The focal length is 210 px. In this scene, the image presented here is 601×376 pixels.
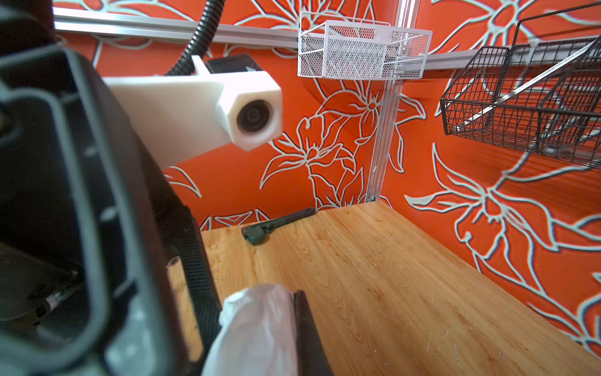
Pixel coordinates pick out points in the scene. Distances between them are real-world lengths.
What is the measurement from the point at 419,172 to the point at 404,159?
2.45 inches

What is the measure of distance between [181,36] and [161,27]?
0.125 feet

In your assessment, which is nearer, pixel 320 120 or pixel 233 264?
pixel 233 264

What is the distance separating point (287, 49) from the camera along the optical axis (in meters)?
0.517

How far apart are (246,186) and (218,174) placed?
0.273 feet

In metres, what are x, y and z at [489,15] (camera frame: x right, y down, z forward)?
(0.388, -0.310, 0.416)

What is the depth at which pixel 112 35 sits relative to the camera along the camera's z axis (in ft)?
1.331

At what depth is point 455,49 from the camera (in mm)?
478

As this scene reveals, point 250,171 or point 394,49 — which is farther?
point 250,171

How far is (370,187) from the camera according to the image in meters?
0.753

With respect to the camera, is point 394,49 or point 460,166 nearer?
point 394,49

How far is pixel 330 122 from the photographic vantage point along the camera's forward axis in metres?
0.629

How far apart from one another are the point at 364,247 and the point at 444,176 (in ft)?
0.863

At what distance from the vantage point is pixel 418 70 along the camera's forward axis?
0.475 meters

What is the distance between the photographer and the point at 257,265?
45.3cm

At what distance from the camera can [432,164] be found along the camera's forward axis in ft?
1.825

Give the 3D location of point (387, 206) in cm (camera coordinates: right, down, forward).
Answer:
(30.3, 7.1, 68.6)

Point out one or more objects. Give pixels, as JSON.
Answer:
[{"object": "bunched white handle", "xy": [257, 325]}]
